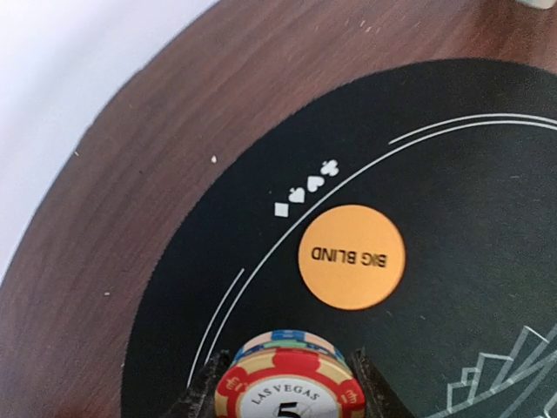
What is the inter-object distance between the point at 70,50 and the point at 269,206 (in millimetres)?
203

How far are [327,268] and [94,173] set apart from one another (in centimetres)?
18.6

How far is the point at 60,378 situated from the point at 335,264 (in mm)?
220

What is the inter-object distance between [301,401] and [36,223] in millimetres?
268

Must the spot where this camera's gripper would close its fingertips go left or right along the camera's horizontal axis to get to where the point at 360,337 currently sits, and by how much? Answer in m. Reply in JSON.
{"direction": "right", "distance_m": 0.033}

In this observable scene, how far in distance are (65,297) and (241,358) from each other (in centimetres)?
18.4

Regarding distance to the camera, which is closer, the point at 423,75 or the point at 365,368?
the point at 365,368

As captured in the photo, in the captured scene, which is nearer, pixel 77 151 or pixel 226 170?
pixel 226 170

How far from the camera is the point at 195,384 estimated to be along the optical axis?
0.231 ft

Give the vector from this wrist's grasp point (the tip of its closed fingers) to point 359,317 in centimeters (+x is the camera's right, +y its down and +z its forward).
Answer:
(3.3, -0.7, 3.3)

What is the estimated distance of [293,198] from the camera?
5.84 inches

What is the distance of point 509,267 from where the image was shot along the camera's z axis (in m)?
0.12

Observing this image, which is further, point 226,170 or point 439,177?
point 226,170

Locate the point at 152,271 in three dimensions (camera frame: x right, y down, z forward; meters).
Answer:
(-0.078, 0.031, 0.157)

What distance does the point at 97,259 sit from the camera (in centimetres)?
16.9

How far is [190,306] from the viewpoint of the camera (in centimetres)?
14.5

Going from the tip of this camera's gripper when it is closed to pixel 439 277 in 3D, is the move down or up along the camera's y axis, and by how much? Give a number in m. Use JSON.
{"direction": "up", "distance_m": 0.024}

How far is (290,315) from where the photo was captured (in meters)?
0.13

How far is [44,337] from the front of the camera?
0.17 meters

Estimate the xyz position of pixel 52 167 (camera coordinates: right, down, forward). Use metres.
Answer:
(-0.211, -0.045, 0.204)

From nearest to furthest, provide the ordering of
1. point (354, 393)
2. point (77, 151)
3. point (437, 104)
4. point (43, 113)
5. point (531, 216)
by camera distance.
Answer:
point (354, 393) → point (531, 216) → point (437, 104) → point (43, 113) → point (77, 151)

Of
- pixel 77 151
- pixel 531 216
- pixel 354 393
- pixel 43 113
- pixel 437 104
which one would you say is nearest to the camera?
pixel 354 393

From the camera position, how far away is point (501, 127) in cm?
13.3

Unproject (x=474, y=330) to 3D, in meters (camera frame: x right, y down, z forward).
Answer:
(0.089, 0.053, 0.112)

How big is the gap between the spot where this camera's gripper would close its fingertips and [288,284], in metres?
0.05

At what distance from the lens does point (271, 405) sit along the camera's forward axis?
65mm

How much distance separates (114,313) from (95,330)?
0.077 feet
